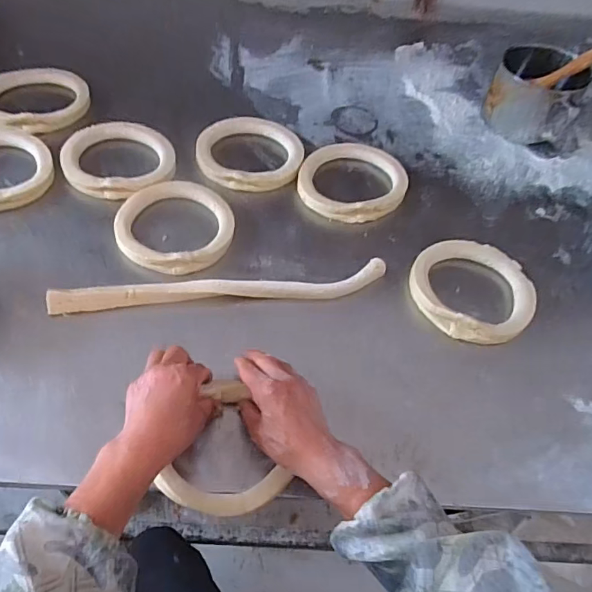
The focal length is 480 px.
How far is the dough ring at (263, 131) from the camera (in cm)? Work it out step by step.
Edge pixels: (195, 153), (304, 153)
Real span ≈ 18.0 cm
Span in pixels = 304 - 195 = 109 px
Distance = focal length * real span / span in pixels = 480 * 18.0 / 109 = 79.3 cm
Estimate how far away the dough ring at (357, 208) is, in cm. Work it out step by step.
Edge pixels: (297, 183), (408, 183)
Real span ≈ 17.5 cm
Span in pixels = 408 - 297 = 111 px
Distance = focal length * real span / span in pixels = 480 * 17.5 / 111 = 75.7 cm
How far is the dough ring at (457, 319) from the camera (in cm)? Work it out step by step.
Edge pixels: (409, 291), (536, 291)
Real span ≈ 17.2 cm
Span in pixels = 536 - 409 = 127 px
Distance = focal length * real span / span in pixels = 480 * 17.2 / 127 = 65.0 cm
